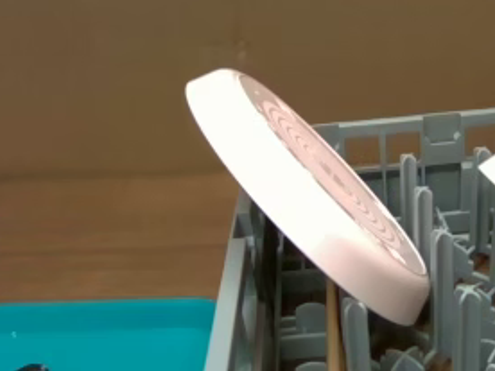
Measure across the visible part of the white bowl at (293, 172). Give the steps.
Real span ≈ 15.8 cm
Edge pixels: (200, 77), (421, 310)
Span in pixels = √((421 − 200)² + (310 − 77)²) = 321 px
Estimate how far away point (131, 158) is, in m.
0.66
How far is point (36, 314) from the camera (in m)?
0.41
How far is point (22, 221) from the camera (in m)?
0.58
